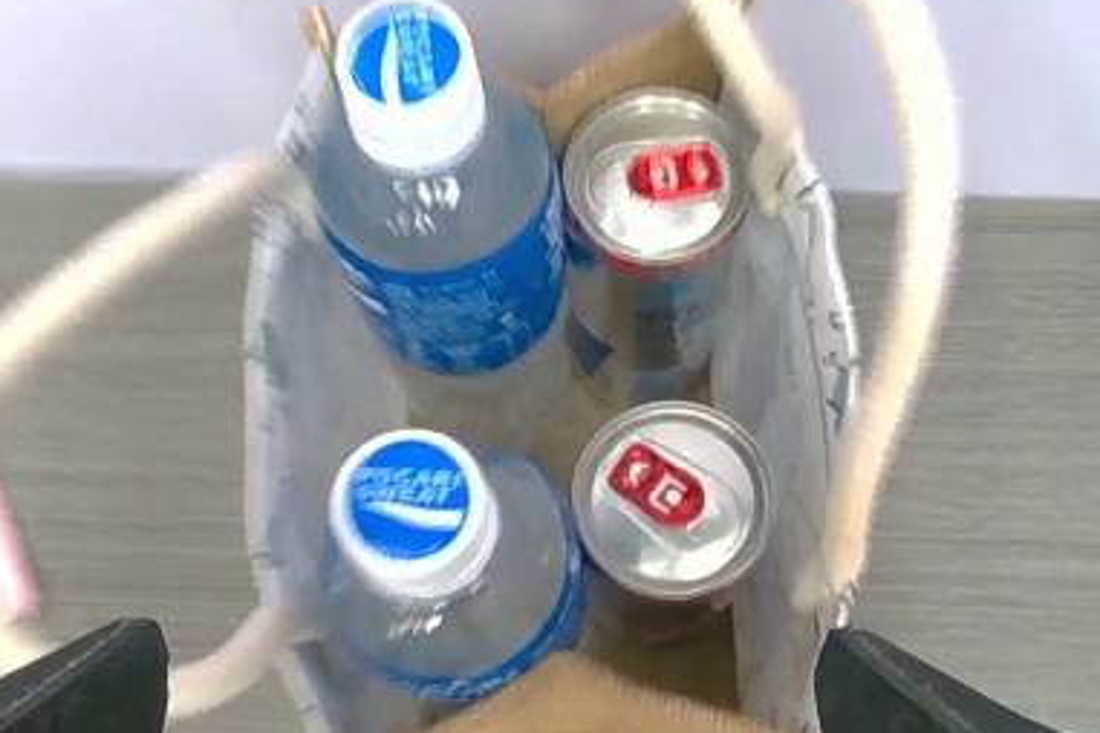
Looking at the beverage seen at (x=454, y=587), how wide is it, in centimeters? 5.6 centimeters
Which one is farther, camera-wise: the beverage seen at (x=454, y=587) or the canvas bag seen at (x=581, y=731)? the canvas bag
